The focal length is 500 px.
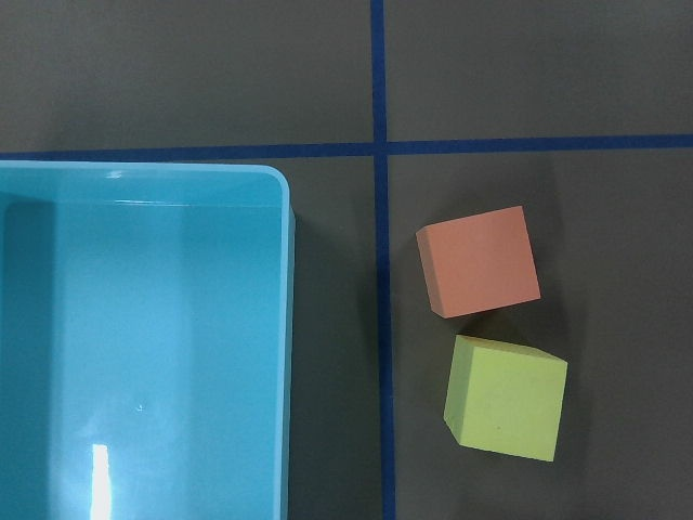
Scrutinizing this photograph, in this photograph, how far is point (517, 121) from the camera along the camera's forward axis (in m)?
0.38

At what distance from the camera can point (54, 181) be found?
313 mm

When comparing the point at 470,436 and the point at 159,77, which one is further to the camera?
the point at 159,77

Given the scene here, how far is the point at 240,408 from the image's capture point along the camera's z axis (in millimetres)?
380

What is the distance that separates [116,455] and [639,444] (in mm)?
396

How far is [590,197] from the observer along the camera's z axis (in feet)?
1.24

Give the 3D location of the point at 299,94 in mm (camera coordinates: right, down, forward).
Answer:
(-36, -127, 382)

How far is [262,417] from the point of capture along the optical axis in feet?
1.25

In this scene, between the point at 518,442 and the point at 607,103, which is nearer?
the point at 518,442

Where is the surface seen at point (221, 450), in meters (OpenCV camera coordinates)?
(-0.095, 0.142, 0.381)

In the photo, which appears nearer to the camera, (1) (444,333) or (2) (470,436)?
(2) (470,436)

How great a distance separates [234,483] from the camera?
14.98 inches

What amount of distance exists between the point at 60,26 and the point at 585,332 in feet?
1.52

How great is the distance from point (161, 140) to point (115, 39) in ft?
0.28

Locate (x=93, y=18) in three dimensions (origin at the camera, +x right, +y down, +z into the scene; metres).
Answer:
(-0.195, -0.187, 0.385)

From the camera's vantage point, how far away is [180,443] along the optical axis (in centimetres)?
38.1

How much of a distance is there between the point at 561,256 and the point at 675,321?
0.10m

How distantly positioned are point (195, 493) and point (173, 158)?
0.838 feet

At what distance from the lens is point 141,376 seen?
382mm

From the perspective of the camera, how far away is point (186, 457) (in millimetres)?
381

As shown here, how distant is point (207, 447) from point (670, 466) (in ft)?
1.15
